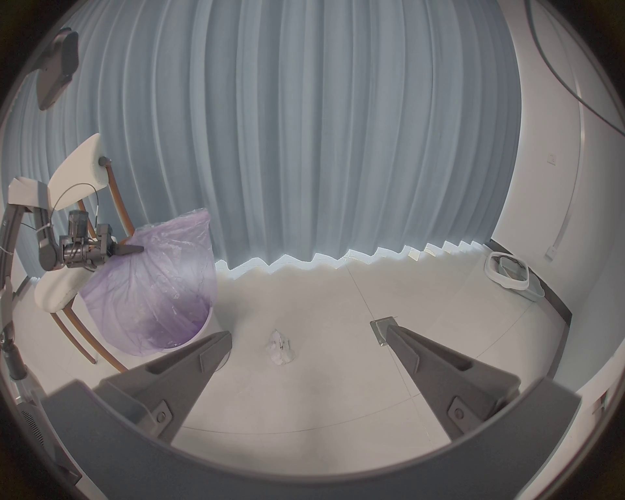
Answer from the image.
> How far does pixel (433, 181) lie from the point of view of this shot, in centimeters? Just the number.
76.8
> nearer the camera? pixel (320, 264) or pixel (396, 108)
pixel (396, 108)
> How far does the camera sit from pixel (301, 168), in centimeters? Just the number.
66.4
